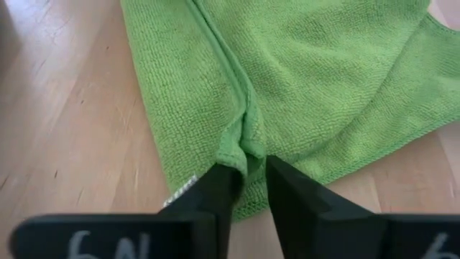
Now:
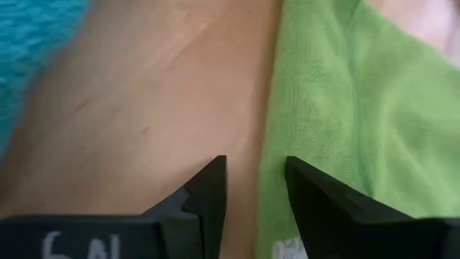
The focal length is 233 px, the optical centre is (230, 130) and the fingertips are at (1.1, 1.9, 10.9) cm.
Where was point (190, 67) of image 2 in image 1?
[74, 114]
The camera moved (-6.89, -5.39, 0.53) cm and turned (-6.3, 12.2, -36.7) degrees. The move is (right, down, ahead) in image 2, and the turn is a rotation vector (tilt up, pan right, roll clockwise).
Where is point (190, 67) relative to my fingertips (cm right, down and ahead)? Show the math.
Same point in image 1: (74, 114)
Lens distortion: small
With the camera's turn undone = (74, 114) rotated by (6.3, -12.2, 36.7) degrees = (46, -44)
Shift in x = 46 - 190 = -144 px
Pixels from centre = 46 - 230 = -184 px
Depth = (focal length · move right - pixels from centre · move ahead) / shift = (233 · (-6.89) - (-184) · 0.53) / (-144) = (-1605.37 - (-97.52)) / (-144) = -1507.85 / (-144) = 10.5 cm
Right of the camera = (x - centre x) · depth / focal length = (190 - 230) · 10.5 / 233 = -1.8 cm
Down from the camera = (y - centre y) · depth / focal length = (67 - 130) · 10.5 / 233 = -2.8 cm
From the fingertips = (right, down, depth) - fingertips = (-1.8, -2.8, 10.5) - (1.1, 1.9, 10.9) = (-2.9, -4.7, -0.4) cm
Would closing now pinch that exact spot? no
